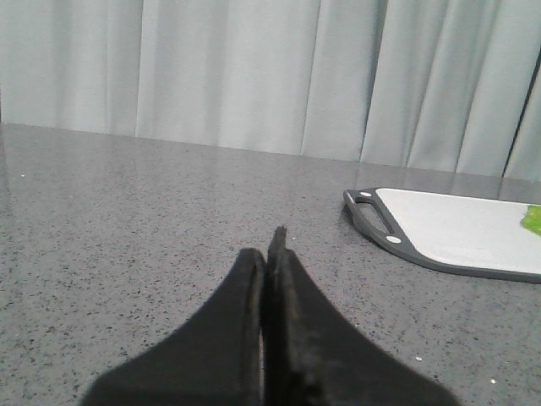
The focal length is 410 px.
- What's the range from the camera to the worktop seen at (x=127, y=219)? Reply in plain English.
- Roughly 42.9 centimetres from the viewpoint.
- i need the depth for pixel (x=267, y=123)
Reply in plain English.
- 78.5 centimetres, roughly.
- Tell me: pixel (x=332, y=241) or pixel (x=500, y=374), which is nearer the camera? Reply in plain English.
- Pixel (x=500, y=374) is closer.
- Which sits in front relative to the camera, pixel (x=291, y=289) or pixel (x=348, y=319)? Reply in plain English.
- The closer one is pixel (x=291, y=289).
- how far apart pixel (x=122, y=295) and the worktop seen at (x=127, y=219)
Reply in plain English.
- Just about 14.2 centimetres.
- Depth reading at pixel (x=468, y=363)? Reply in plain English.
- I'd estimate 27.0 centimetres.
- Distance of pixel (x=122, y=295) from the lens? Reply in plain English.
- 30.0 centimetres or so.
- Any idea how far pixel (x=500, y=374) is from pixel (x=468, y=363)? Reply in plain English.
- About 1.9 centimetres, straight-line.
